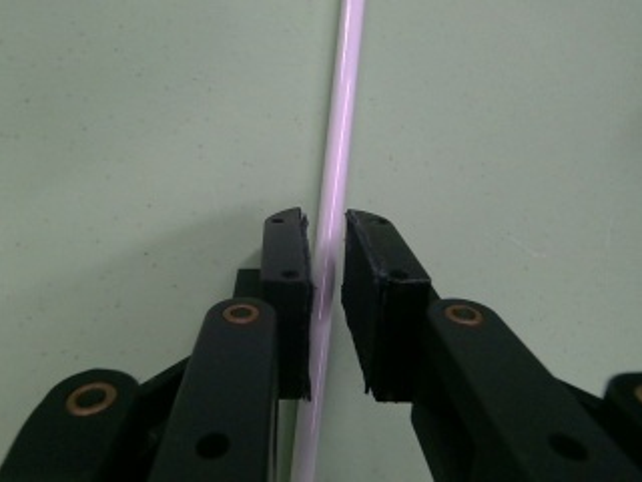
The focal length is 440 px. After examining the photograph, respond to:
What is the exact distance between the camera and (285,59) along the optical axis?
0.418ft

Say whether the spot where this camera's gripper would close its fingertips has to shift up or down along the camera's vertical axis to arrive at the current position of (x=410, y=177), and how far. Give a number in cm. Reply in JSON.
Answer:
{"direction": "up", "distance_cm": 2.1}

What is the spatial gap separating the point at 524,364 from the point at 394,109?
0.097m

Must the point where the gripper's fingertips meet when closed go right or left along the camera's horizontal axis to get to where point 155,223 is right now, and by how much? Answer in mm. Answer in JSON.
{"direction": "left", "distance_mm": 39}

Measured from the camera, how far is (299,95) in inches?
4.98

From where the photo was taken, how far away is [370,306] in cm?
8.0

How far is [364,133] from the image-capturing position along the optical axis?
5.25 inches

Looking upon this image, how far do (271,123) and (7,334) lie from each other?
81mm

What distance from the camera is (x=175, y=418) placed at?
0.050 metres

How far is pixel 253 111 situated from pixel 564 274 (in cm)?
11.8

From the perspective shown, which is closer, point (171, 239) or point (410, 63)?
point (171, 239)

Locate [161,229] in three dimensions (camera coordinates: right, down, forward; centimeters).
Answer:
(-3.8, -0.3, 10.0)

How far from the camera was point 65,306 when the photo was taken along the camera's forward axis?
0.088m

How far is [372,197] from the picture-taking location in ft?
0.423

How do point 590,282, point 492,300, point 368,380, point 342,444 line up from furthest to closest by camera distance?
point 590,282
point 492,300
point 342,444
point 368,380

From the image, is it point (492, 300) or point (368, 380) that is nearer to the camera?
point (368, 380)

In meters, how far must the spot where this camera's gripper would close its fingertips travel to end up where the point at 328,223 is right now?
0.007

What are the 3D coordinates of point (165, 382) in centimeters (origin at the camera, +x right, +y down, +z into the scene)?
(-2.4, 2.2, 6.5)

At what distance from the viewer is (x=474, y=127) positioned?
6.08 inches

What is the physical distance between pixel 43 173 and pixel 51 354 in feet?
0.130

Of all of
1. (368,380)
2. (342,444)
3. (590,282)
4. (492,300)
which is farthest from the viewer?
(590,282)

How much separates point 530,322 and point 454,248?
0.035m

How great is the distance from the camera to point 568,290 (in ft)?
0.508

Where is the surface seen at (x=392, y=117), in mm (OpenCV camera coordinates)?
(22, -39, 139)

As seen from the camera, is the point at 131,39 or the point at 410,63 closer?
the point at 131,39

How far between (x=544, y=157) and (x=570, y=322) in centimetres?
5.9

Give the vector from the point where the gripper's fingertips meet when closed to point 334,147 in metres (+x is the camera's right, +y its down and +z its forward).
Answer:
(0.004, -0.029, 0.015)
